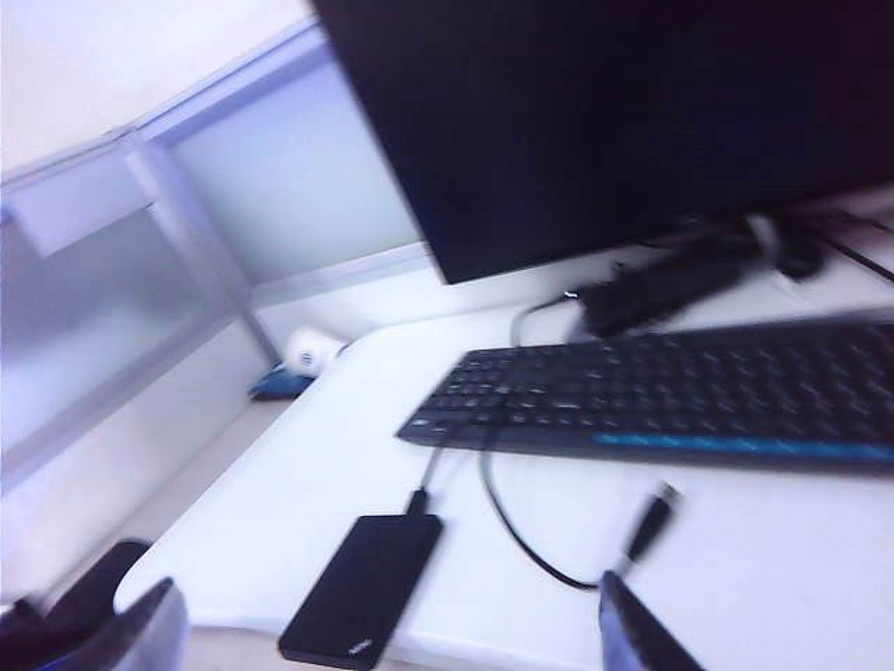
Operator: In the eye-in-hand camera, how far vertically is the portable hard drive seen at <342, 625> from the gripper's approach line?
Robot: Approximately 29.7 centimetres down.
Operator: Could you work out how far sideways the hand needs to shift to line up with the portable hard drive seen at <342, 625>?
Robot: For the portable hard drive seen at <342, 625>: 6.8 centimetres left.
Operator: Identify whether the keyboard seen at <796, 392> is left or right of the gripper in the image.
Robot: right
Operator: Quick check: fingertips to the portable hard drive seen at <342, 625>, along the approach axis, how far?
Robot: 19.1 centimetres more.
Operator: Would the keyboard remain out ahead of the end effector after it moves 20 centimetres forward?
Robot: yes
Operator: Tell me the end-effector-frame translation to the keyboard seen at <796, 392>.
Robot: In the gripper frame, the offset from the fingertips to the keyboard seen at <796, 392> is 22.2 centimetres right, 16.4 centimetres down and 27.2 centimetres forward.
